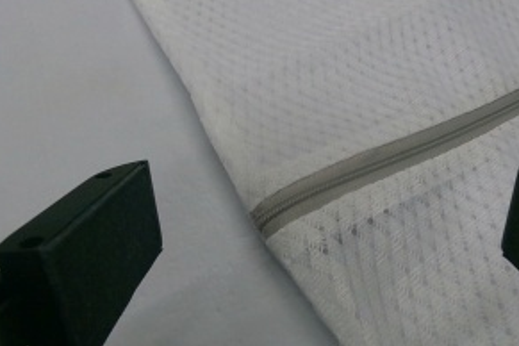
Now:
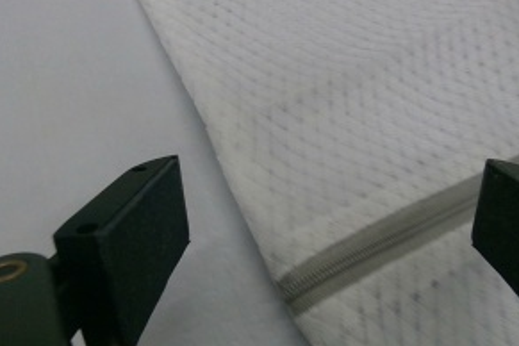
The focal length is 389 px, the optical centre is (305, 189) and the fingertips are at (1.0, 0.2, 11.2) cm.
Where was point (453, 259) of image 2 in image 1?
[403, 193]
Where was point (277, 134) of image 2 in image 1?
[252, 102]
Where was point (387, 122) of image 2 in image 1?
[348, 92]
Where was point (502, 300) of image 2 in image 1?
[445, 227]
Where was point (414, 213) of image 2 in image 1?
[369, 156]
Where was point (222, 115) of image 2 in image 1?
[204, 87]
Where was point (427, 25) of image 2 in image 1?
[381, 17]
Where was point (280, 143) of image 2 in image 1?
[254, 108]
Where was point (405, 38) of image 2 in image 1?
[363, 27]
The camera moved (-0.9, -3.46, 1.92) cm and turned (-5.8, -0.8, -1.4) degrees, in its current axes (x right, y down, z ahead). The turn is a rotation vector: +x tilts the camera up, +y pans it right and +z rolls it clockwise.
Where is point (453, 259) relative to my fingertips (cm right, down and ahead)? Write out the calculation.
Same point in image 1: (403, 193)
Lens distortion: small
With the camera's turn undone = (403, 193) rotated by (5.8, 0.8, 1.4) degrees = (410, 156)
Parallax in y = 156 - 259 = -103 px
Pixels from centre = 156 - 189 = -33 px
Depth = (focal length * move down - pixels from centre * move ahead) / parallax = (389 * (-3.46) - (-33) * 1.92) / (-103) = (-1345.94 - (-63.36)) / (-103) = -1282.58 / (-103) = 12.5 cm
Right of the camera = (x - centre x) * depth / focal length = (453 - 305) * 12.5 / 389 = 4.8 cm
Down from the camera = (y - centre y) * depth / focal length = (259 - 189) * 12.5 / 389 = 2.2 cm
From the fingertips = (right, down, depth) - fingertips = (4.8, 2.2, 12.5) - (1.0, 0.2, 11.2) = (3.8, 2.0, 1.3) cm
Between the fingers? no
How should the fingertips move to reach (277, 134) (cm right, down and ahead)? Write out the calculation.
Same point in image 1: (252, 102)
Lens distortion: small
With the camera's turn undone = (252, 102) rotated by (5.8, 0.8, 1.4) degrees = (259, 58)
Parallax in y = 58 - 134 = -76 px
Pixels from centre = 58 - 189 = -131 px
Depth = (focal length * move down - pixels from centre * move ahead) / parallax = (389 * (-3.46) - (-131) * 1.92) / (-76) = (-1345.94 - (-251.52)) / (-76) = -1094.42 / (-76) = 14.4 cm
Right of the camera = (x - centre x) * depth / focal length = (277 - 305) * 14.4 / 389 = -1.0 cm
Down from the camera = (y - centre y) * depth / focal length = (134 - 189) * 14.4 / 389 = -2.0 cm
From the fingertips = (right, down, depth) - fingertips = (-1.0, -2.0, 14.4) - (1.0, 0.2, 11.2) = (-2.0, -2.2, 3.2) cm
Between the fingers? no
